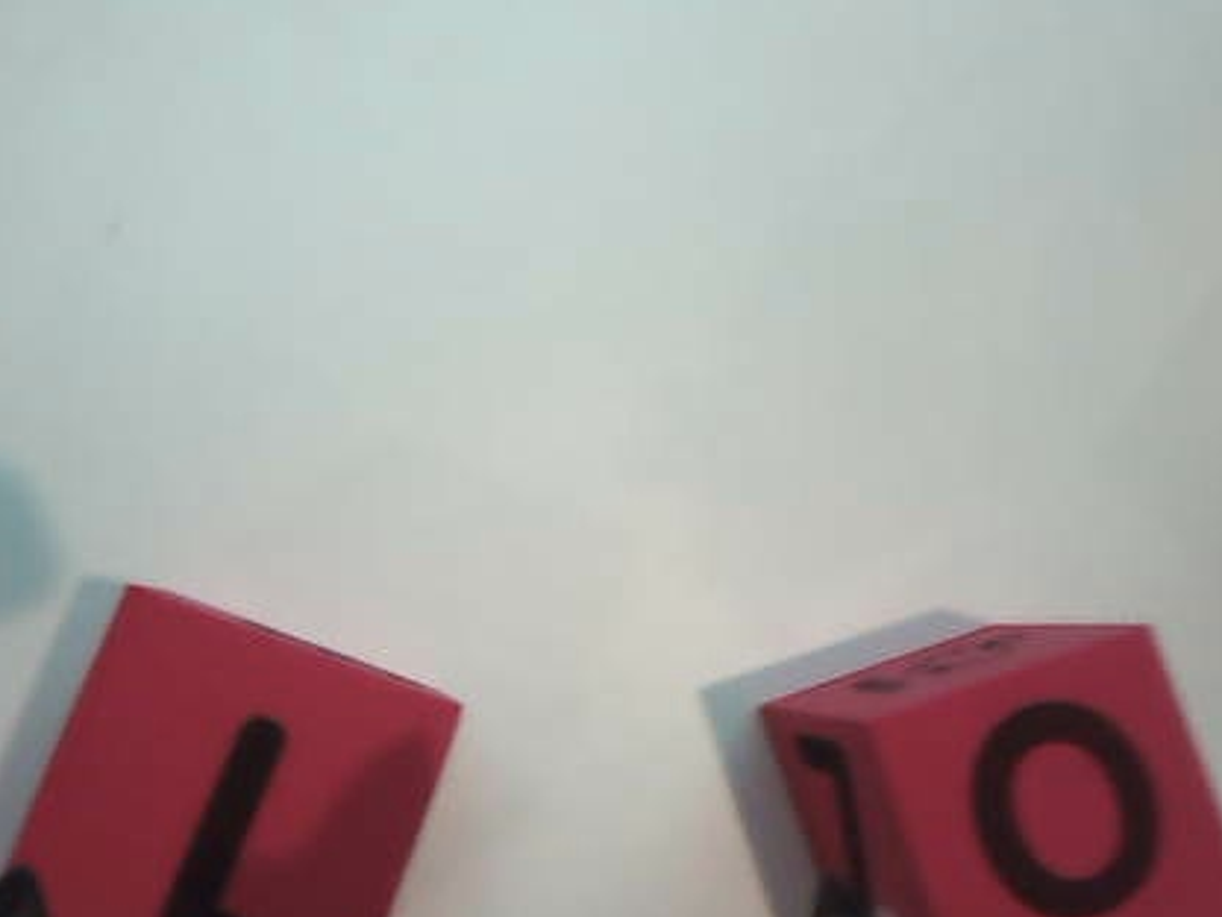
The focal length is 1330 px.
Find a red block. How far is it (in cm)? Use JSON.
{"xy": [230, 800], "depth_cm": 18.8}
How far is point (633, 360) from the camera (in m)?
0.265
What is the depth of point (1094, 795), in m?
0.207
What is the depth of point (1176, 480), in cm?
27.8
